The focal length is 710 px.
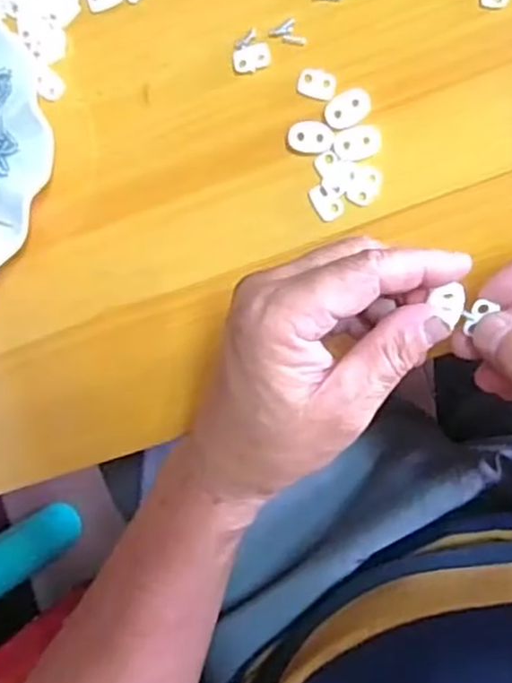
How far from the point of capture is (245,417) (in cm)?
28.7

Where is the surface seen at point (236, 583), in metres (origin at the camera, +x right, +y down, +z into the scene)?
(-0.010, 0.149, 0.463)

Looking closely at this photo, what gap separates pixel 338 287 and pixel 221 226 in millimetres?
120

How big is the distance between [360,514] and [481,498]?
0.075 meters

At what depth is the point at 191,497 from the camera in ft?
1.030

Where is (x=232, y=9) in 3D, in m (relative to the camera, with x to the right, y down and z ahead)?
(-0.012, -0.174, 0.360)

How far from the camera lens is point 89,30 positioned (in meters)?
0.387

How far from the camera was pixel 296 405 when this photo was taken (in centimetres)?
28.1

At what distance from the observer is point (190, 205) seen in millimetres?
380

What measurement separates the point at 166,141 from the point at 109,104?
0.041 meters

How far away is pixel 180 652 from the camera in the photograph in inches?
13.99

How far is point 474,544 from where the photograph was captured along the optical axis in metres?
0.413

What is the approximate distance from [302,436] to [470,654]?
0.129m

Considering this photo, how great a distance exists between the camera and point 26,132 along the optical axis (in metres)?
0.388

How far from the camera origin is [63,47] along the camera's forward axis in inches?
15.49

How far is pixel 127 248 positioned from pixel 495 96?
0.685ft

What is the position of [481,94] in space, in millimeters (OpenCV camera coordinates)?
(110, -121, 327)
